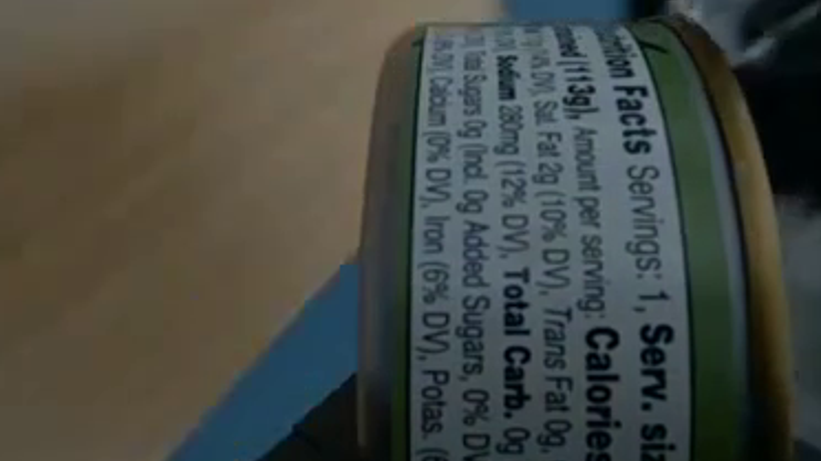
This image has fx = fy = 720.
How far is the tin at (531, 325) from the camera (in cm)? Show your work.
True span: about 3.7 cm
Edges: (363, 325), (784, 325)
Span in the image = 784 - 363 = 421 px
Distance = focal length * true span / span in the image = 720 * 3.7 / 421 = 6.3 cm
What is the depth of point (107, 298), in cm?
12.0
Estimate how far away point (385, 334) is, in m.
0.062
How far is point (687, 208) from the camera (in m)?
0.064
